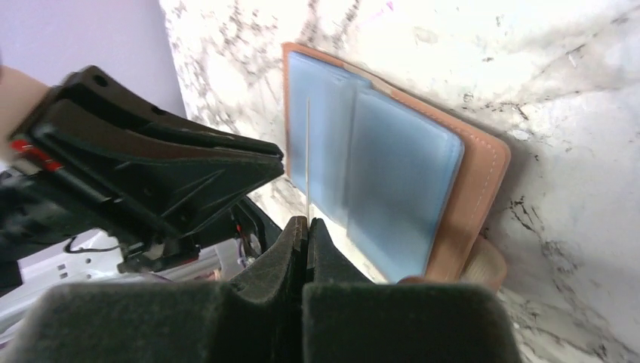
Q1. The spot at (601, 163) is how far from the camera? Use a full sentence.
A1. From the lens, the spot at (601, 163) is about 9.1 cm away.

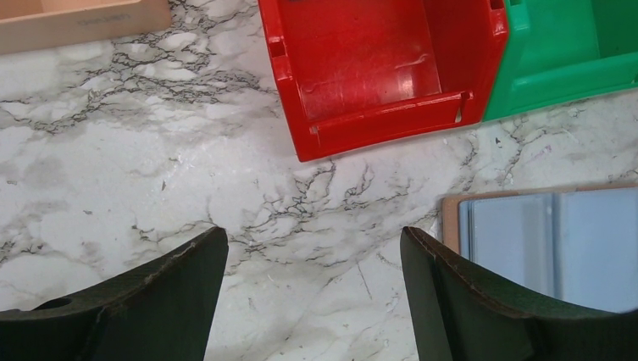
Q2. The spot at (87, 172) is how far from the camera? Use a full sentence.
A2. From the lens, the spot at (87, 172) is about 25.9 cm away.

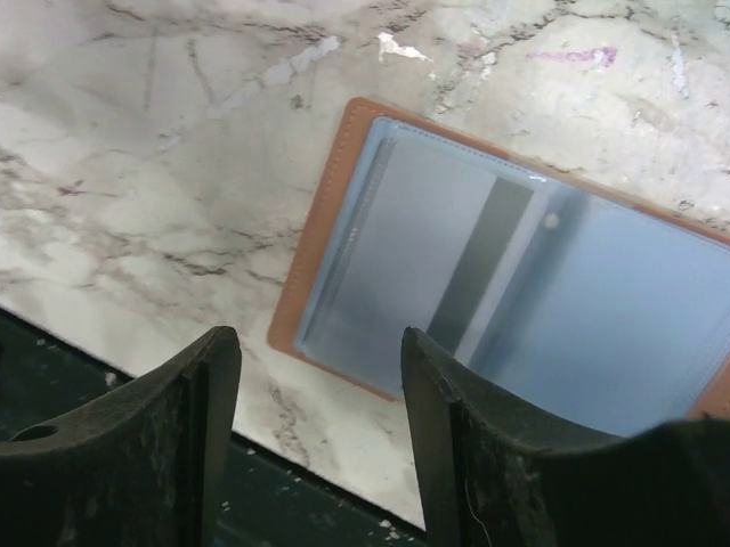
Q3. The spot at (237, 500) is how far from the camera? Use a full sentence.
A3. From the lens, the spot at (237, 500) is about 23.6 cm away.

